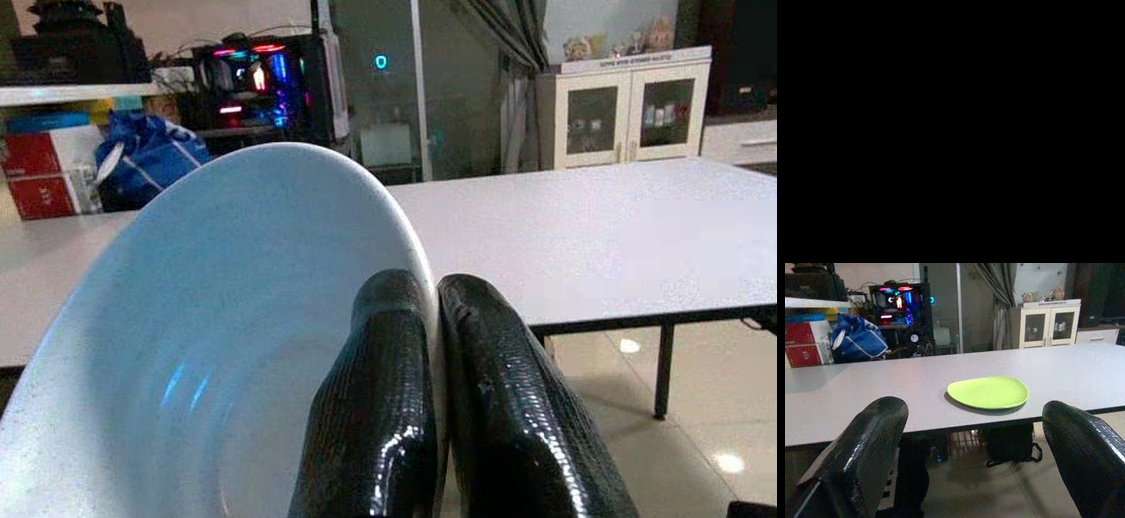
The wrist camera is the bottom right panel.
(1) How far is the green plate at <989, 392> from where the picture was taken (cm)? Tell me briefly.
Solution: In this image, the depth of the green plate at <989, 392> is roughly 56.5 cm.
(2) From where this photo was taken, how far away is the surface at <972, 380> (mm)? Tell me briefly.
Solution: The distance between the lens and the surface at <972, 380> is 644 mm.
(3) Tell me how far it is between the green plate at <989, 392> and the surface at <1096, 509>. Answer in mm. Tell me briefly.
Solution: The Euclidean distance from the green plate at <989, 392> to the surface at <1096, 509> measures 501 mm.
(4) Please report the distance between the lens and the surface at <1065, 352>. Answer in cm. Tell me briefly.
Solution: In camera coordinates, the surface at <1065, 352> has a depth of 95.8 cm.
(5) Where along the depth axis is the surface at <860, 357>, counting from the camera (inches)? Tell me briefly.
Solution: Looking through the camera, the surface at <860, 357> is about 43.8 in away.
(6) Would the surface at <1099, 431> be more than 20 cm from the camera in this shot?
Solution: No
